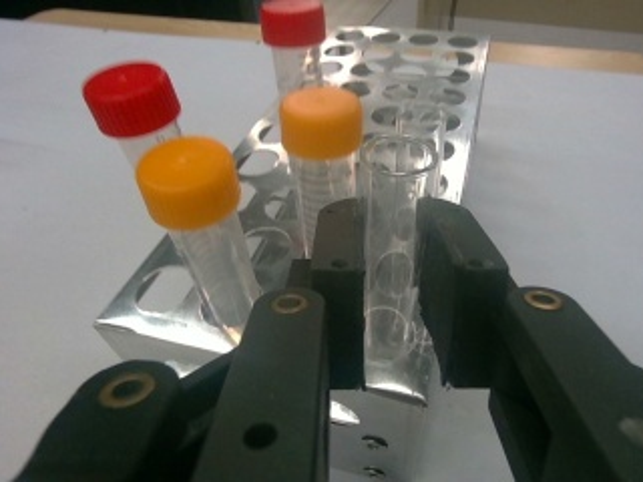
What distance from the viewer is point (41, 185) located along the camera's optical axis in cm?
32.1

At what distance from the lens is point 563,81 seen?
0.365 metres

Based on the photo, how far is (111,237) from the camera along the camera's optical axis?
0.900 ft

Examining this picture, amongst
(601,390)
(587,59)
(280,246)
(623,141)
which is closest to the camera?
(601,390)

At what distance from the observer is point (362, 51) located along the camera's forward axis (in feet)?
0.861

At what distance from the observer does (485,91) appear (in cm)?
36.2

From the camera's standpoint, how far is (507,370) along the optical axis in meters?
0.074

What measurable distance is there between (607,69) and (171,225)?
473mm

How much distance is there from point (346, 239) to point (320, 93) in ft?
0.149

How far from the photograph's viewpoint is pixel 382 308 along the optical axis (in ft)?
0.313

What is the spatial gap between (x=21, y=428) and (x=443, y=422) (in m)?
0.176

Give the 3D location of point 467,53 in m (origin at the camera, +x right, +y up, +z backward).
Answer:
(0.085, 0.110, -0.248)

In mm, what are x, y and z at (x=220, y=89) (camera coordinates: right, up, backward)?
(-90, 137, -402)

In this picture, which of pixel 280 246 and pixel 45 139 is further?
pixel 45 139

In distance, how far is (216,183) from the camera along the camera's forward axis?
3.73 inches

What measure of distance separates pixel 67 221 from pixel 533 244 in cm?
28.5

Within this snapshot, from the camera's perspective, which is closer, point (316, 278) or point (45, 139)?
point (316, 278)

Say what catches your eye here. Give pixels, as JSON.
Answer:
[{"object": "uncapped clear tube", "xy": [394, 215]}]
